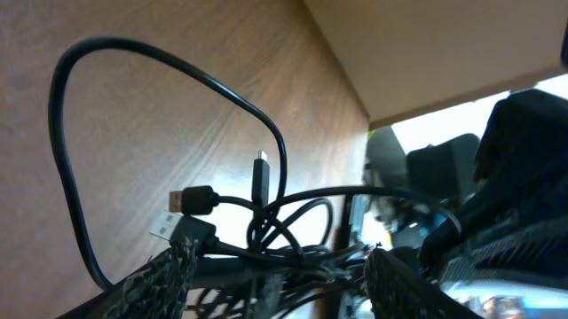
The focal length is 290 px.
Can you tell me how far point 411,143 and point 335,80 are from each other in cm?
222.2

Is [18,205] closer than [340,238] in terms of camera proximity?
Yes

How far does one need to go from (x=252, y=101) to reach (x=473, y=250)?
0.395 m

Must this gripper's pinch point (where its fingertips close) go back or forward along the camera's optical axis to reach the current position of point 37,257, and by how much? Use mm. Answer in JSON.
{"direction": "forward", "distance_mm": 119}

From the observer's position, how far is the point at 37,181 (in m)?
0.226

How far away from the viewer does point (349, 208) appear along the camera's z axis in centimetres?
61.5

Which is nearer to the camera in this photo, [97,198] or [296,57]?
[97,198]

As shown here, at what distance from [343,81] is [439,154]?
1.851 meters

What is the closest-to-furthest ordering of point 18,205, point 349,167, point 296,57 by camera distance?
point 18,205 < point 296,57 < point 349,167

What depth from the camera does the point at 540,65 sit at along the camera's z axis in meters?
0.678

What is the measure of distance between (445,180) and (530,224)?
232.3 cm

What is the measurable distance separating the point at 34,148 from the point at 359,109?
766 millimetres

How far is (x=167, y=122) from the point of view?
0.331 metres

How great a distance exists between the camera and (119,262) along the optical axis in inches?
10.07

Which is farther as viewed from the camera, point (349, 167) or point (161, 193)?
point (349, 167)

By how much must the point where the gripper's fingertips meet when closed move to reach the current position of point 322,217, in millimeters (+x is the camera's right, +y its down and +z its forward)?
(72, 74, 444)

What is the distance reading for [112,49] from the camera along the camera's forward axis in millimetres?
300

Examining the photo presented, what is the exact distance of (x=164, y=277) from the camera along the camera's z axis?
2.94 inches

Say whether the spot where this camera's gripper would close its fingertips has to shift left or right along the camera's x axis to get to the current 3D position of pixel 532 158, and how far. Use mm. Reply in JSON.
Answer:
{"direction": "right", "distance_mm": 102}

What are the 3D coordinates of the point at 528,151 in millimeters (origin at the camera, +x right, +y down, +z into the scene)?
(101, -3, 118)

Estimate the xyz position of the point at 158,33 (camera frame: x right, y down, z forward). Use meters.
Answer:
(-0.155, -0.156, 0.352)

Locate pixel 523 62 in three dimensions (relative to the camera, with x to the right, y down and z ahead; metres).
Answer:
(0.573, -0.235, 0.685)

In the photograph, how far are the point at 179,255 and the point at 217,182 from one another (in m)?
0.286

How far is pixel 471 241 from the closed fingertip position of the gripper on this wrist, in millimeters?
74

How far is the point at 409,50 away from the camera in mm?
741

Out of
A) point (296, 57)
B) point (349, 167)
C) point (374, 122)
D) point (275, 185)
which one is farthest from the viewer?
point (374, 122)

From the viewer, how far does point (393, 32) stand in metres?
0.718
